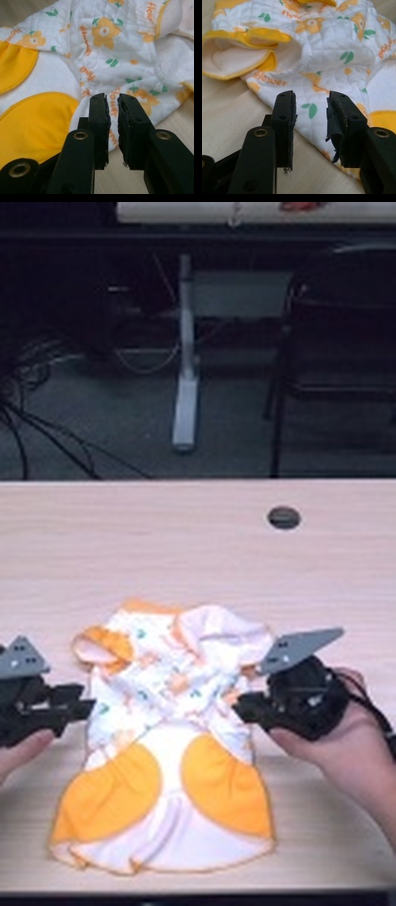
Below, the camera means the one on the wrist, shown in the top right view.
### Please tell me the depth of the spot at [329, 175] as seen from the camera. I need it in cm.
13.0 cm

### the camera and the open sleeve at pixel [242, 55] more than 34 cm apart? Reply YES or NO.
NO

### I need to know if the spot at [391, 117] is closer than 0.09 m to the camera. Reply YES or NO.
NO

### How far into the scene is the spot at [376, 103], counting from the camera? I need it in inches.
6.5 in

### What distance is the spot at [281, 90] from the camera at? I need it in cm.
15.2 cm

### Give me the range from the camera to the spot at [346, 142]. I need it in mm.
77 mm

